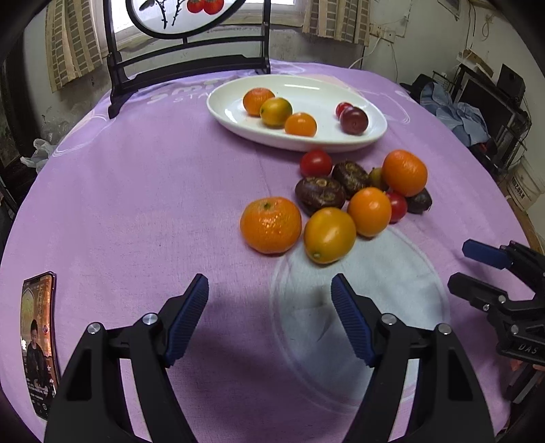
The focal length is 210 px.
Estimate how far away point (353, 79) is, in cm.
41.3
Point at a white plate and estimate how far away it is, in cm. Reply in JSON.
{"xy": [340, 146], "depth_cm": 18.8}
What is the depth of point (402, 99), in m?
0.379
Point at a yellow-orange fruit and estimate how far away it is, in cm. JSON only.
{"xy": [328, 234], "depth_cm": 13.1}
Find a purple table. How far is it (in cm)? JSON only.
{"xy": [136, 204], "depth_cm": 17.3}
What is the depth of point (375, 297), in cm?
13.5
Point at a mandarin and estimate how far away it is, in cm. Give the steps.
Position in the image: (270, 224)
Edges: (239, 225), (301, 225)
Apparent span = 301 - 239 = 62 px
Actual span ~ 4.3 cm
Distance from the camera = focal length * actual span / apparent span = 210 * 4.3 / 62 = 14.6 cm
